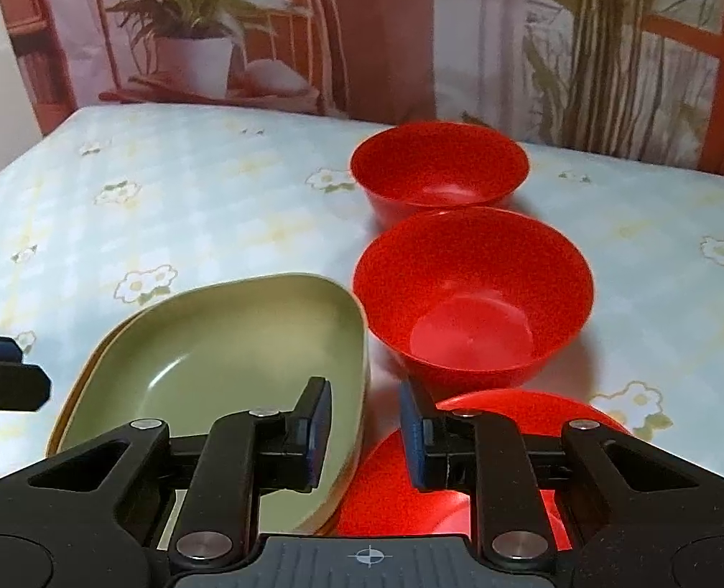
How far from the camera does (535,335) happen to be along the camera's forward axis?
28.1 centimetres

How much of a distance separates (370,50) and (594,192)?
300 mm

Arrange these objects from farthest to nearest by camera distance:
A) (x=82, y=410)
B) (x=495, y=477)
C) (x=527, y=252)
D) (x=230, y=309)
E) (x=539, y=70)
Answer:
(x=539, y=70) > (x=527, y=252) > (x=230, y=309) > (x=82, y=410) > (x=495, y=477)

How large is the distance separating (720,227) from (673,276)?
8.7cm

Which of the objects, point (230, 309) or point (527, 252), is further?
point (527, 252)

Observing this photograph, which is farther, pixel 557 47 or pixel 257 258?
pixel 557 47

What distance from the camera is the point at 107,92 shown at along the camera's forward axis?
77.7 cm

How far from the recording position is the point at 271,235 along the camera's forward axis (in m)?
0.386

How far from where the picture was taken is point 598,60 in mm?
436

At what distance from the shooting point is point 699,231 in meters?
0.344

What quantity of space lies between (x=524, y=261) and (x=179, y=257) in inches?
9.44

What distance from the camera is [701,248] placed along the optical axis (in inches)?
12.96

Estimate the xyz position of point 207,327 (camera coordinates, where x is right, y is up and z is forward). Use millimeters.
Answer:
(-77, -17, 261)

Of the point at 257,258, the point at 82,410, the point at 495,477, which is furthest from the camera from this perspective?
the point at 257,258

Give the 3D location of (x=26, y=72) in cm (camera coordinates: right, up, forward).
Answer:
(-65.8, 42.1, 83.5)

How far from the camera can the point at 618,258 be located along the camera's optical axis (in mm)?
331

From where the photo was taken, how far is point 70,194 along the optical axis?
0.468 meters

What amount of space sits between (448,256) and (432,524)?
0.524 feet

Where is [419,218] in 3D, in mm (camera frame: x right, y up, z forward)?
(32, 42, 298)

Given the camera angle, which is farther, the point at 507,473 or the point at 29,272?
the point at 29,272

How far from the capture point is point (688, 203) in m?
0.372

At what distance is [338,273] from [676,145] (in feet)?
1.161

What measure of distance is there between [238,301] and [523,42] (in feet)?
1.264
